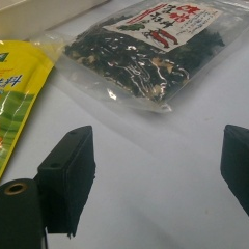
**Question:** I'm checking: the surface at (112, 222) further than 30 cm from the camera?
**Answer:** no

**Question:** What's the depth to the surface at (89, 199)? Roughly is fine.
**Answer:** 17 cm

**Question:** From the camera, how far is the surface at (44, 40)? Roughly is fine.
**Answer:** 32 cm

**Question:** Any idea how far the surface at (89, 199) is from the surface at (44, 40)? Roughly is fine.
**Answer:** 25 cm

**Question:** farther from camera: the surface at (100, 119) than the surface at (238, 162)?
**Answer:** yes

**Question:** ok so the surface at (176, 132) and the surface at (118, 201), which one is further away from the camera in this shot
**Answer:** the surface at (176, 132)

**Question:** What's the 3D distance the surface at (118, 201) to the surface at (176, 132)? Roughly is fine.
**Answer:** 8 cm

